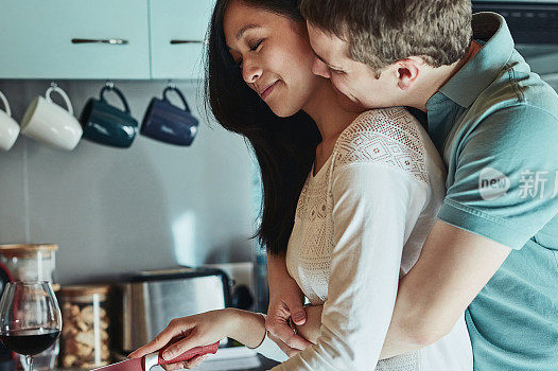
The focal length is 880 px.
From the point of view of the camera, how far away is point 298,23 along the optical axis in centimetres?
123

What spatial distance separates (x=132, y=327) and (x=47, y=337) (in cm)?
71

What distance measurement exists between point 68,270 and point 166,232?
0.29m

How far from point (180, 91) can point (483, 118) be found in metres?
1.52

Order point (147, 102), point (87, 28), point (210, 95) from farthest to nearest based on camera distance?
point (147, 102) > point (87, 28) > point (210, 95)

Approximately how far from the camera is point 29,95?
7.57 ft

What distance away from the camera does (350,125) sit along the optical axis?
3.62 ft

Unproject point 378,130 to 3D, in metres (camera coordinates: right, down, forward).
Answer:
(0.12, -0.07, 1.08)

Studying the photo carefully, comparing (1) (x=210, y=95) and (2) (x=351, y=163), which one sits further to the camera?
(1) (x=210, y=95)

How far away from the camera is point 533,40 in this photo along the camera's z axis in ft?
7.98

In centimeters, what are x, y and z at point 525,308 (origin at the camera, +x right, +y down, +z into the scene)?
(31, 15, 110)

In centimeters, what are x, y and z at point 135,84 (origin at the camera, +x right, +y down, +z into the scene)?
(-39, -28, 243)

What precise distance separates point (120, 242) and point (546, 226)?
1.55m

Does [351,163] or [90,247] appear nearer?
[351,163]

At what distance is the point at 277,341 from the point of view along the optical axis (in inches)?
52.9

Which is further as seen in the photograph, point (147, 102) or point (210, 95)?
point (147, 102)

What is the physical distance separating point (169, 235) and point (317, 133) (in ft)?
3.67

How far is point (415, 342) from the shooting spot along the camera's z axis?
1.04m

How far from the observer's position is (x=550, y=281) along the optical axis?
1086 mm

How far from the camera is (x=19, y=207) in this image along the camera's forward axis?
2.33 meters

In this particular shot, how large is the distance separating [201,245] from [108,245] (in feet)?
0.86

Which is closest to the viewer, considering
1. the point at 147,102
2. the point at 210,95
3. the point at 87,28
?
the point at 210,95

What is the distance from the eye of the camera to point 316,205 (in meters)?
1.16
